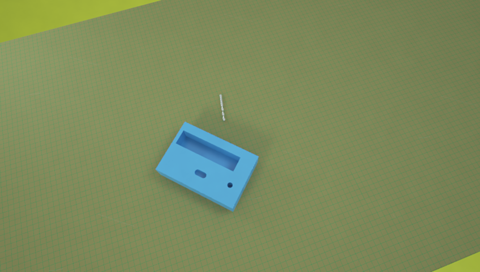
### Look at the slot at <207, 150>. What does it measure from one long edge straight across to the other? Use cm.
2.6

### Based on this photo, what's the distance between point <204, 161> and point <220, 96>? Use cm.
14.3

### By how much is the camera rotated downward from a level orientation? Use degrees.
69

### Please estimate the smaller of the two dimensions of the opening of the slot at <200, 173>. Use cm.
1.0

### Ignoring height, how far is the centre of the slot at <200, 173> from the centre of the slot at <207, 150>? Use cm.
4.1

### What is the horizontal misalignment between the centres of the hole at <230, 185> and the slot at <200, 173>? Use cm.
5.1

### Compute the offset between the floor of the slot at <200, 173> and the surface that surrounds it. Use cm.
1.1

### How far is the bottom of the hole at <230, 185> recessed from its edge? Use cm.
1.7

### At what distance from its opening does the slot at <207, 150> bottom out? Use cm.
2.8

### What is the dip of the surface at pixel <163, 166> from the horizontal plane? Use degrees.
0

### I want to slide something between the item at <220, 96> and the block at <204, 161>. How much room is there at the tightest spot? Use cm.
4.3

